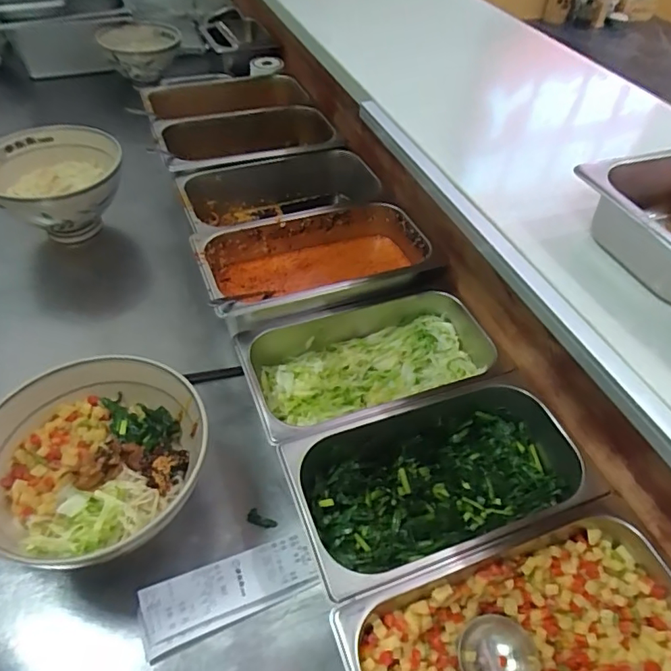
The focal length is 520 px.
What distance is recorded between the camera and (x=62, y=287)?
0.841 m

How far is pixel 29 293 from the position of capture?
0.821 meters

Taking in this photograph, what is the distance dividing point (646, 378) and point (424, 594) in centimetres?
27.8

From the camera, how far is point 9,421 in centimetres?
54.1

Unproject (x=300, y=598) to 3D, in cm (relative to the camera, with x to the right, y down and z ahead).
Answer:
(-3.7, 27.9, 55.1)

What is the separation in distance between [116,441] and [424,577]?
0.343m

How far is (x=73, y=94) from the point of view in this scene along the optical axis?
1193 mm

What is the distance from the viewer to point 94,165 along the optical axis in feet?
2.881

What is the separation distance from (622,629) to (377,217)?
0.597 m

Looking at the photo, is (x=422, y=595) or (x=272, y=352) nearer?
(x=422, y=595)

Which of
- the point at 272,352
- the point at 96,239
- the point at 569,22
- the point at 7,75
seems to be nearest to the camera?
the point at 272,352

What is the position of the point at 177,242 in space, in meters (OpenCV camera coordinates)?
(-0.355, -0.208, 1.163)

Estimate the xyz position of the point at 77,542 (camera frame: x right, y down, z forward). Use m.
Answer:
(-0.242, 0.194, 0.487)

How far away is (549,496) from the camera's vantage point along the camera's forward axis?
587 mm

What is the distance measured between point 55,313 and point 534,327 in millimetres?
714

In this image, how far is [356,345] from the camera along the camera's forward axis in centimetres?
74.3

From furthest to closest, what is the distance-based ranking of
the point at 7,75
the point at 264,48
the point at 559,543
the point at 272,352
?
the point at 7,75 → the point at 264,48 → the point at 272,352 → the point at 559,543

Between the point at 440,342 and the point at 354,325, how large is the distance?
0.128 meters

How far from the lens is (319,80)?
982 millimetres

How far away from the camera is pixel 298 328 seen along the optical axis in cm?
70.8

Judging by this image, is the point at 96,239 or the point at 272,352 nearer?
the point at 272,352

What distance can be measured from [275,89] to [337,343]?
58.2 cm

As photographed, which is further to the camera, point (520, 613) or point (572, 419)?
point (572, 419)
